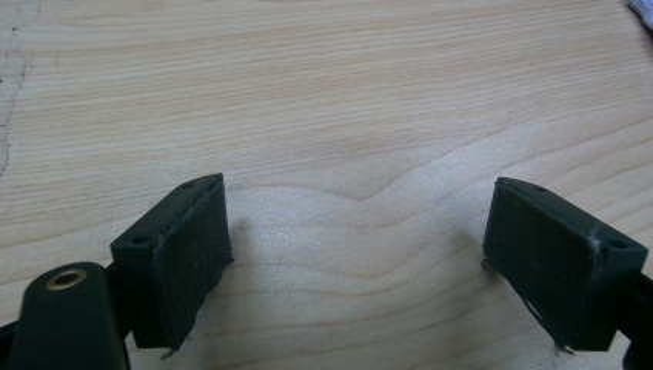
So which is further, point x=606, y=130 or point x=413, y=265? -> I think point x=606, y=130.
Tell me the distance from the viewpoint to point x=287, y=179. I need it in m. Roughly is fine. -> I'd say 0.11 m.
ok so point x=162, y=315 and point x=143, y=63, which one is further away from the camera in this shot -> Point x=143, y=63 is more distant.
